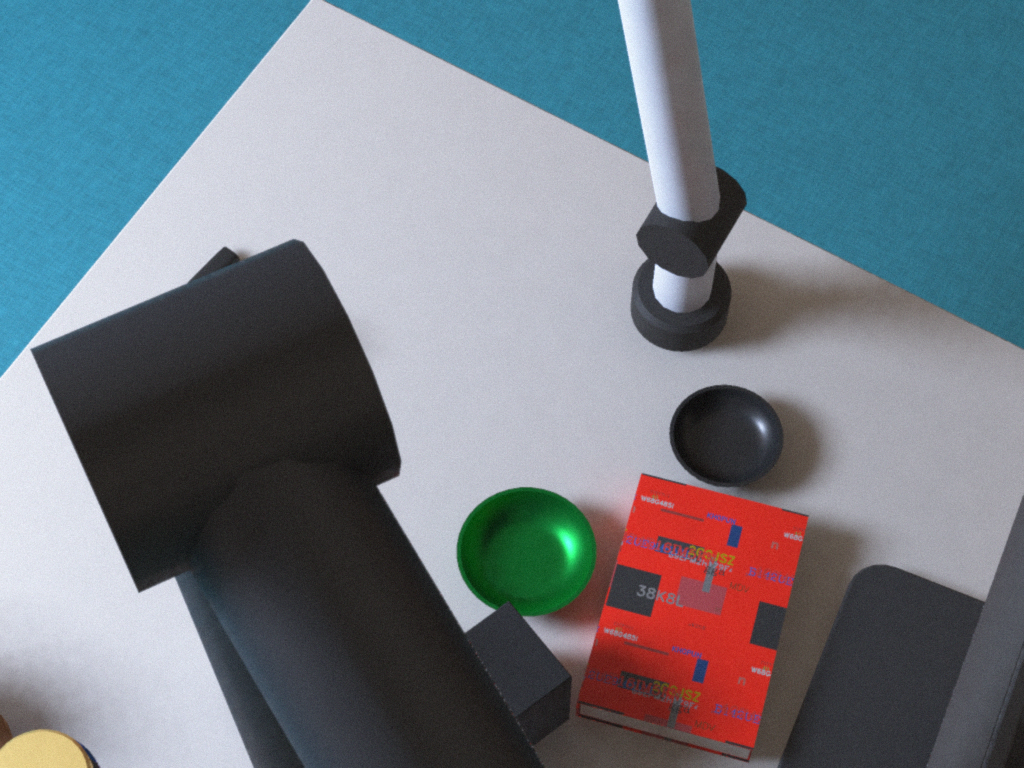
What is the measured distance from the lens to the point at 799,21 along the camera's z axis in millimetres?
2522

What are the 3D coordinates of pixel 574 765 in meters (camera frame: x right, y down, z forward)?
(0.041, 0.253, 1.345)

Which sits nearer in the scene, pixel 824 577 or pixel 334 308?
pixel 334 308

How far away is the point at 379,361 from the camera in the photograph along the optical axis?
1.486 meters

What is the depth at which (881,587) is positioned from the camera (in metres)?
1.392

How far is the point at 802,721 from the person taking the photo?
1348 mm

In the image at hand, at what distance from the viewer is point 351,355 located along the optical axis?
0.676 metres

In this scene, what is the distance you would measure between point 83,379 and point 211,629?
145mm

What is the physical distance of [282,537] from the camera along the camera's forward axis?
2.199 feet

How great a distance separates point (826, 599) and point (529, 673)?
0.238 metres

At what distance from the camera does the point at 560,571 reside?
4.608 feet

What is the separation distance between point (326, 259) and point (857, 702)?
1.675 ft

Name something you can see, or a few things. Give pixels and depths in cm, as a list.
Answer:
- bowl [726,436]: 145.2 cm

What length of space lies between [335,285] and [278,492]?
33.53 inches

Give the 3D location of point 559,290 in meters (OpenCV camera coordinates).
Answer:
(0.035, -0.070, 1.514)

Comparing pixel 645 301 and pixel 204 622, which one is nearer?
pixel 204 622

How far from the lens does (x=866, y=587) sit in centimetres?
139.2
